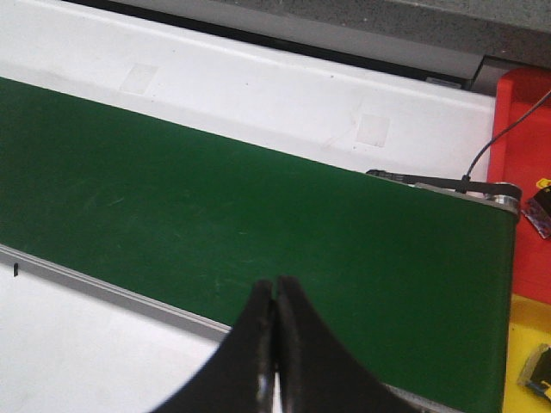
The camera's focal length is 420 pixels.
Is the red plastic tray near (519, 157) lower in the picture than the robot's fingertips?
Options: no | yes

no

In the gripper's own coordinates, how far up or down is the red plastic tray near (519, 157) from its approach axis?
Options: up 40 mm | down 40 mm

down 40 mm

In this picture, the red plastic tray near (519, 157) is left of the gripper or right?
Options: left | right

right

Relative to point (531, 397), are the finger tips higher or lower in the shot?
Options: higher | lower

higher

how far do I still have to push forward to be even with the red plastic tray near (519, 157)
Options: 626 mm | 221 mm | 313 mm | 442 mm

313 mm

